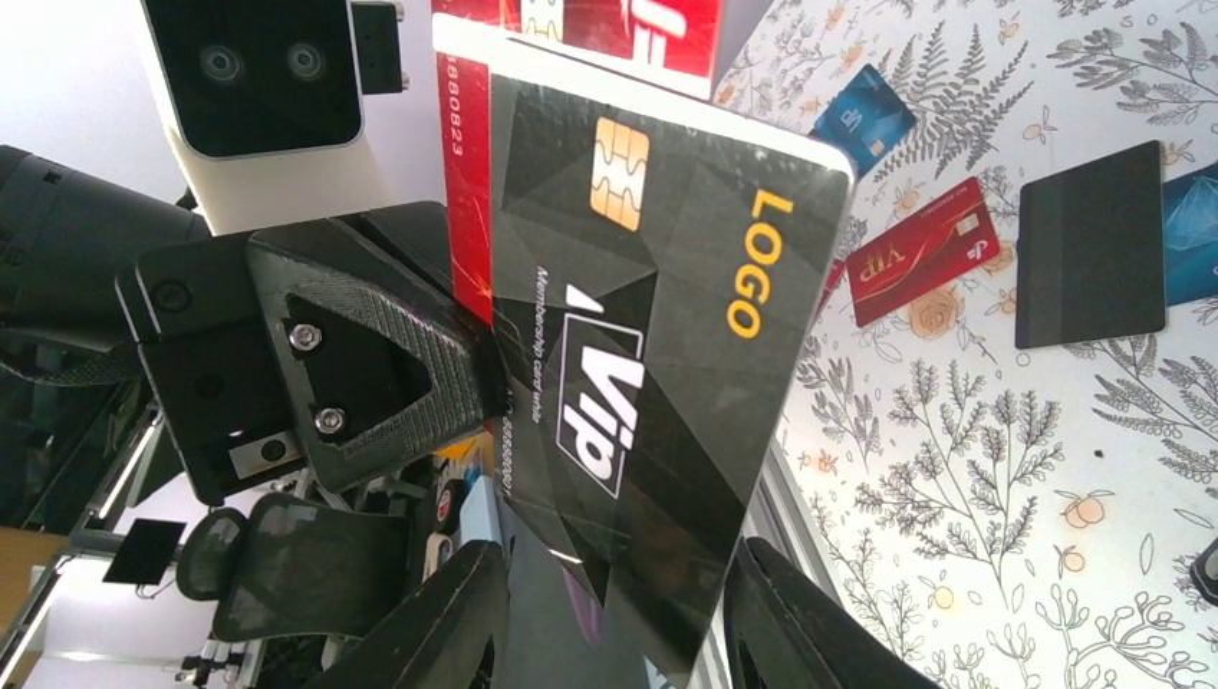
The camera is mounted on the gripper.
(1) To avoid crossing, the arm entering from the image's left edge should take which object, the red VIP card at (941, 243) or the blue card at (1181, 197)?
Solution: the red VIP card
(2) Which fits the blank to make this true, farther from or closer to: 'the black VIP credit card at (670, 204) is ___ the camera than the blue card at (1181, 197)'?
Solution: closer to
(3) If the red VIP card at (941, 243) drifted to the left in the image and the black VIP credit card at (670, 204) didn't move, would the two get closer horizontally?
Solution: yes
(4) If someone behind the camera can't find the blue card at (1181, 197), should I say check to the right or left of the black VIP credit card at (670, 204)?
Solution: right
